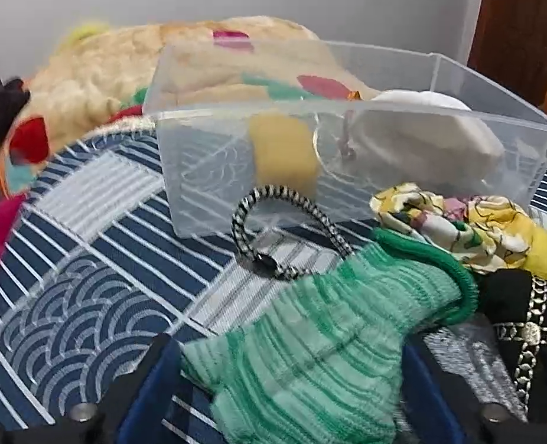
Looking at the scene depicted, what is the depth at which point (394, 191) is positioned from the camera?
15.9 centimetres

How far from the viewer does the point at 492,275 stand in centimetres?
12.2

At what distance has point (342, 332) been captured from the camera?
0.346 ft

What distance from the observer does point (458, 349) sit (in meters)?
0.113

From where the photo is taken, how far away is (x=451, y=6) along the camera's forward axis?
5.662 ft

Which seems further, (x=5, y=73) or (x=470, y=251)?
(x=5, y=73)

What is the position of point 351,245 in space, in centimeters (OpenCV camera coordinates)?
(4.2, 1.2, 19.1)

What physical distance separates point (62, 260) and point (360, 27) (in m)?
1.884

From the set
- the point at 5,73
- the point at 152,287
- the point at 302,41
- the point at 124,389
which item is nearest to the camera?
the point at 124,389

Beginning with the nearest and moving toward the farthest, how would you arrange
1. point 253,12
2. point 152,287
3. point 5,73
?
1. point 152,287
2. point 5,73
3. point 253,12

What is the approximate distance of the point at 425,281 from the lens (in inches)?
4.48

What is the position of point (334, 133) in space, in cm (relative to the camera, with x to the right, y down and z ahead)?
(2.7, -4.1, 16.2)

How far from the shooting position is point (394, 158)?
0.179 meters

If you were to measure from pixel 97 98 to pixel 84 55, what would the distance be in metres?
0.179

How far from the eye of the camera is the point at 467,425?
0.062 meters

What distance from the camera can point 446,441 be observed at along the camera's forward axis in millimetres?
64

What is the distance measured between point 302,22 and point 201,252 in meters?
1.662

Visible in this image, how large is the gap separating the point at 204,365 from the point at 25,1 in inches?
60.87

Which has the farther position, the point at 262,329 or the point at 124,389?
the point at 262,329

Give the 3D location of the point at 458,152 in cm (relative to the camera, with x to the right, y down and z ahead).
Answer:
(10.4, -4.1, 18.4)

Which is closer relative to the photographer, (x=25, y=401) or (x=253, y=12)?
(x=25, y=401)

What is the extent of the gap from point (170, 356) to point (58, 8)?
4.979 ft
